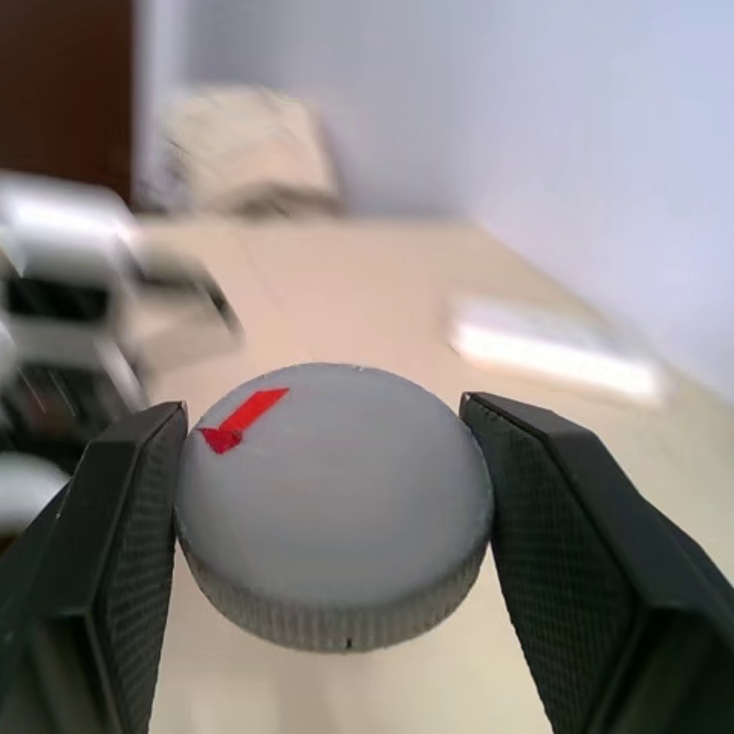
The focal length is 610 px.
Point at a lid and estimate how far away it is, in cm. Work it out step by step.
Location: (328, 503)
Edges: (179, 487), (490, 529)
Size in pixels = √((490 - 179)² + (529 - 487)²) = 314 px
True size ≈ 4.4 cm
Depth = focal length · true size / size in pixels = 610 · 4.4 / 314 = 8.5 cm
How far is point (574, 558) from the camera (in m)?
0.07
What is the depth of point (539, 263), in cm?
75.7
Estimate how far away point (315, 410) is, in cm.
10.0
